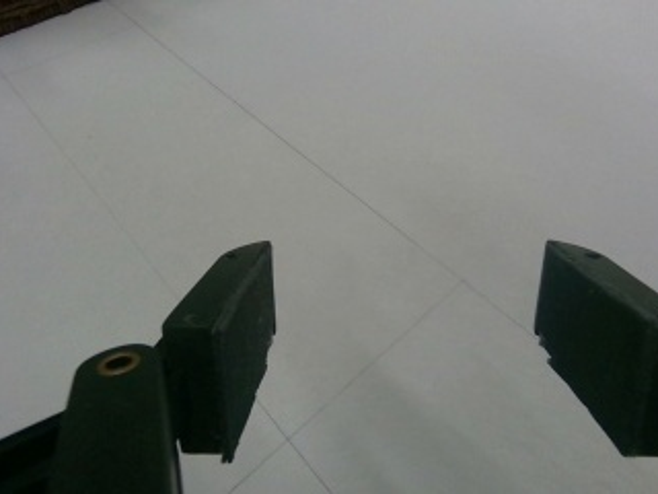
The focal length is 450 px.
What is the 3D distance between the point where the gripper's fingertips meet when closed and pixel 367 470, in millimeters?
78

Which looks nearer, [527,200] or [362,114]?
[527,200]

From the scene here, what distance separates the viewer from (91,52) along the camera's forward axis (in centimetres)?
31.5

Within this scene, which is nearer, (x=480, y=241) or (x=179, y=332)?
(x=179, y=332)

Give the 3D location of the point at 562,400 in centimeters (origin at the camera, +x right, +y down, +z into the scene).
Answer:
(8.3, 5.5, 15.3)

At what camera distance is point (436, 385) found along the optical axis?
0.16 metres

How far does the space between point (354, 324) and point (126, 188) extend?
14.0cm

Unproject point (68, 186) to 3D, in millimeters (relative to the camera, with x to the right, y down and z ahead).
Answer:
(-133, -31, 240)

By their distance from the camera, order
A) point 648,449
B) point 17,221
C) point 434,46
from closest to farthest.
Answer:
point 648,449, point 17,221, point 434,46

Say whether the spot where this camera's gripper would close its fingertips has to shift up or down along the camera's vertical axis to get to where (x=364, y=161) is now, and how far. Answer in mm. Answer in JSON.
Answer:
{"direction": "up", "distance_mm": 51}

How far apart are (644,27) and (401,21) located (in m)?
0.16

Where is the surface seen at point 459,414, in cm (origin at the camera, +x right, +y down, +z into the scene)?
(4.6, 5.9, 15.5)

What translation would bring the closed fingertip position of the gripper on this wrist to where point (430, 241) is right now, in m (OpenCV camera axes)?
(0.028, -0.009, 0.088)

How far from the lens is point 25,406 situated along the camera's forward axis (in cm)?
17.4

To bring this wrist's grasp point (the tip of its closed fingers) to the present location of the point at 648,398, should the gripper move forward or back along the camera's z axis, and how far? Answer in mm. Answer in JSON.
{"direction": "back", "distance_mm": 50}

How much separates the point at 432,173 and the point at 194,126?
0.14 metres

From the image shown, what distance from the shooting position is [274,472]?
0.497 ft

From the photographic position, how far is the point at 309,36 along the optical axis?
306 mm

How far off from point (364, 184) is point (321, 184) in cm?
2.2

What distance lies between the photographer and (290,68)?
0.936 ft

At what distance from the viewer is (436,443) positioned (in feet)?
0.49

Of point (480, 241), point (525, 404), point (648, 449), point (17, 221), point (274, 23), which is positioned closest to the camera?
point (648, 449)

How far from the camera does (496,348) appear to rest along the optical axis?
0.17m

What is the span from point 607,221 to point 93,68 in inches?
12.55

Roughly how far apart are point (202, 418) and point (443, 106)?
0.23 m

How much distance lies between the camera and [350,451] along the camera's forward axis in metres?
0.15

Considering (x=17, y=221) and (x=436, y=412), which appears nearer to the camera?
(x=436, y=412)
